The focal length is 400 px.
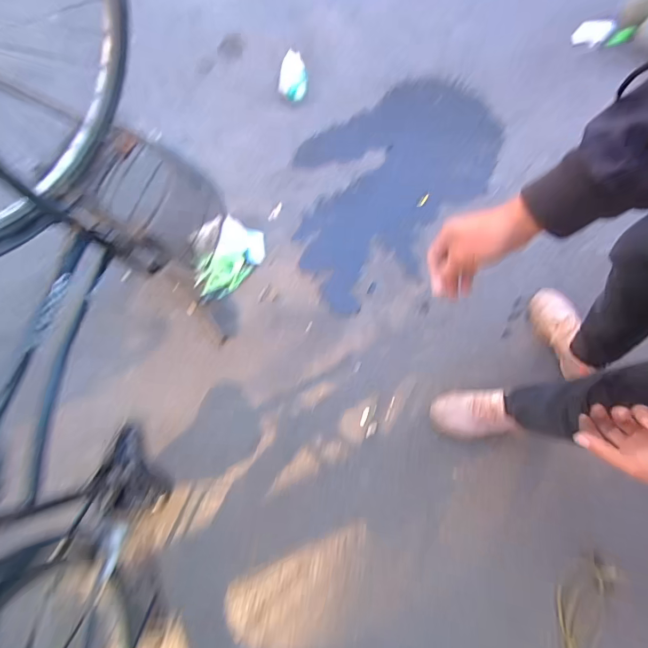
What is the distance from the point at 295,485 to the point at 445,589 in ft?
1.492

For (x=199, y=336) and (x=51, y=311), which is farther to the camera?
(x=199, y=336)

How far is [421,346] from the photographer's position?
1175 millimetres

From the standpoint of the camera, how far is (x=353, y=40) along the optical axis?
1619 millimetres

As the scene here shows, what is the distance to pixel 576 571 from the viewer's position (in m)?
1.015

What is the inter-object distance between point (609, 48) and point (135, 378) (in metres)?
1.854

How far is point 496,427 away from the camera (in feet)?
3.443

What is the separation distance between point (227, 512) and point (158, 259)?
70.6 centimetres

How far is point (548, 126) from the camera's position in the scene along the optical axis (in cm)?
127.9

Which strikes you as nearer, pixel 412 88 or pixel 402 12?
pixel 412 88

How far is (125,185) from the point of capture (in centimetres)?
82.1

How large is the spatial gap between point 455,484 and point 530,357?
0.414 meters

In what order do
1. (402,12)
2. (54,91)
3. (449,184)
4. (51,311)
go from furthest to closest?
(402,12) > (449,184) > (51,311) > (54,91)

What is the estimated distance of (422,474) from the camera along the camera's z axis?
106.8 centimetres

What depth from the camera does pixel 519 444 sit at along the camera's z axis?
1.069 metres

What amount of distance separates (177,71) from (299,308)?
91.4cm

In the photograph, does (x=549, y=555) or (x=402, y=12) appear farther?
(x=402, y=12)

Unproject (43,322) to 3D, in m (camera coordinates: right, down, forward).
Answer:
(-0.486, -0.002, 0.697)

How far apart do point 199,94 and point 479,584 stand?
169.8 cm

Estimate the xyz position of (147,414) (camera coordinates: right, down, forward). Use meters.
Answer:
(-0.492, 0.252, 1.123)

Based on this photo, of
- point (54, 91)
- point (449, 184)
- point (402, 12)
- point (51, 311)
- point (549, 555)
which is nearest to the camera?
point (54, 91)

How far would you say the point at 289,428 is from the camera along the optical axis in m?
1.108

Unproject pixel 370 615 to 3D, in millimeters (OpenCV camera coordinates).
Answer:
(117, 729, 1006)
